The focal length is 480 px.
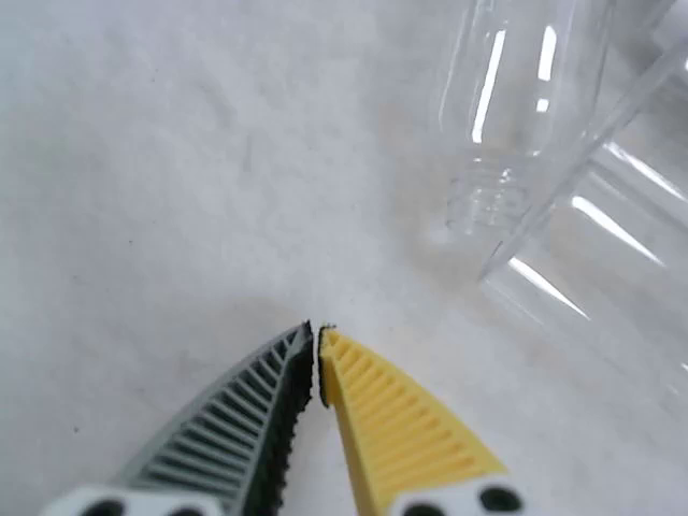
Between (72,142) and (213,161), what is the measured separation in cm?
4.9

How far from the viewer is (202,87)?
161 mm

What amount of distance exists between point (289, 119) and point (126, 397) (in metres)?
0.099

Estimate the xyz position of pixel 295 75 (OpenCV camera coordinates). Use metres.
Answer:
(-0.016, -0.060, 0.159)

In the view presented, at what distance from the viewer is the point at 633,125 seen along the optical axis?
14.7 cm

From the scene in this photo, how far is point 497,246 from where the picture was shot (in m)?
0.144

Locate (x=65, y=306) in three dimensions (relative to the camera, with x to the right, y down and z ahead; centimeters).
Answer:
(-8.7, 1.5, 15.2)

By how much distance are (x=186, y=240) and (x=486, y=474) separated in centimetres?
11.1

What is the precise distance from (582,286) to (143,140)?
144 millimetres

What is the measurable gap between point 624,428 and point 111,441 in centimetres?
14.6

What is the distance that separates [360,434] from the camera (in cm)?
9.4

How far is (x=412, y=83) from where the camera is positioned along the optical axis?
6.11 inches

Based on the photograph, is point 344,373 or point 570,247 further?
point 570,247

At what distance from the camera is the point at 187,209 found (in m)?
0.154

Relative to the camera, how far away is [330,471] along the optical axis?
138 millimetres

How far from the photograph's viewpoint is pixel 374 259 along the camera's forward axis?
0.147 m

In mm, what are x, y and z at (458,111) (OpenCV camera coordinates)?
(36, -46, 152)

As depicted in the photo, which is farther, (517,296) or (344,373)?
(517,296)

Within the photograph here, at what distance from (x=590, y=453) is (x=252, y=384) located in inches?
3.71

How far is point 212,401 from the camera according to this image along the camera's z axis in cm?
9.7

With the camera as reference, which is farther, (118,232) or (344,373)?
(118,232)
